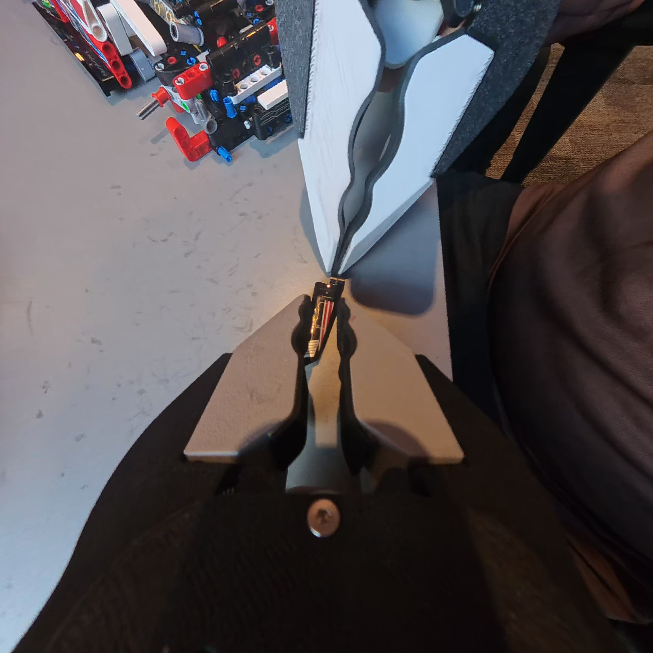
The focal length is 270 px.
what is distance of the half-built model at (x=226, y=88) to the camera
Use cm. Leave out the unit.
15.7

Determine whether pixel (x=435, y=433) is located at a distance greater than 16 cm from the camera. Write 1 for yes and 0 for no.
0

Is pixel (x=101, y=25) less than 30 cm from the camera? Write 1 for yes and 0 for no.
1

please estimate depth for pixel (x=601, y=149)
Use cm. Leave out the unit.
102.5

